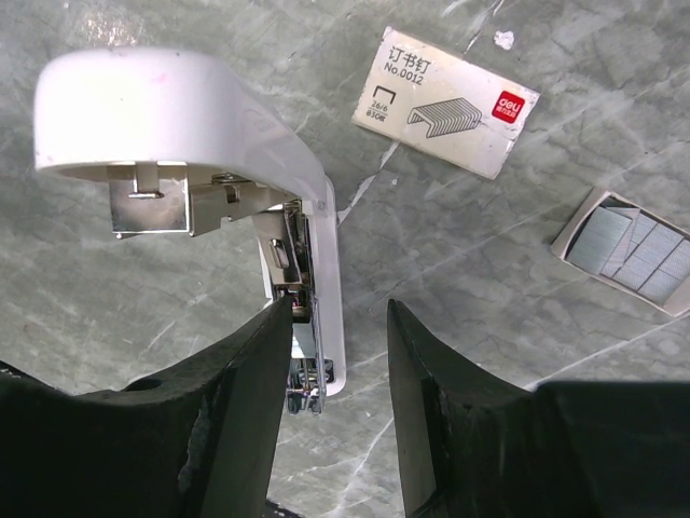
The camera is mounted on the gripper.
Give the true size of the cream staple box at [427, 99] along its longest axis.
About 0.053 metres, I think.

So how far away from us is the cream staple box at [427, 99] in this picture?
Roughly 0.137 metres.

